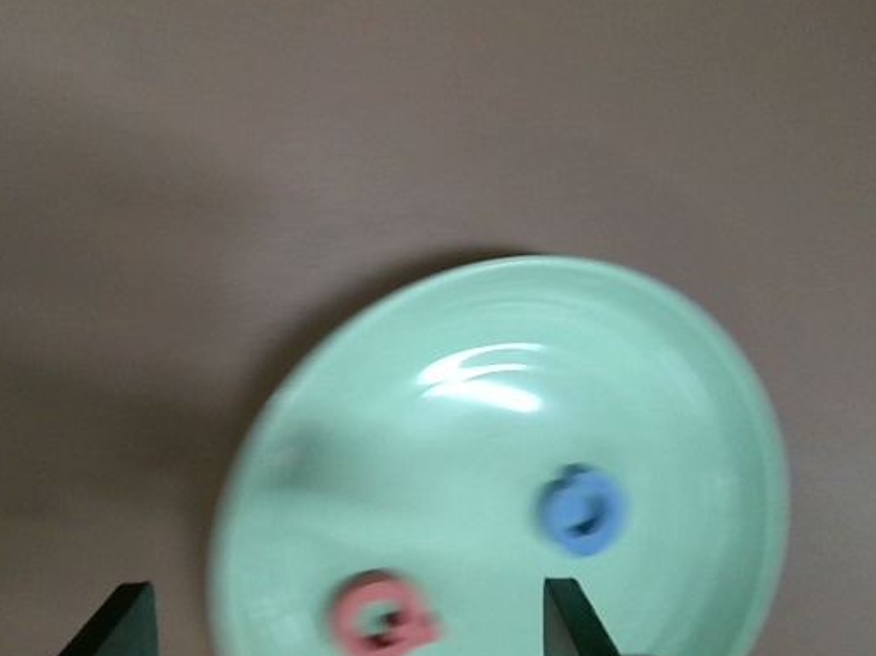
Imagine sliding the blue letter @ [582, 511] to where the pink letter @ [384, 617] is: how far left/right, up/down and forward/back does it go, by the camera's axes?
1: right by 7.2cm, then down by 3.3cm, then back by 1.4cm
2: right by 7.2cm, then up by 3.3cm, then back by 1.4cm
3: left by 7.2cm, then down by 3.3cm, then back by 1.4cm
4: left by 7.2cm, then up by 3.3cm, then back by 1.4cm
3: left by 7.2cm, then down by 3.3cm, then back by 1.4cm
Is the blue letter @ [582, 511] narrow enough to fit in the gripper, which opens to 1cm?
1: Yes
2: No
2: No
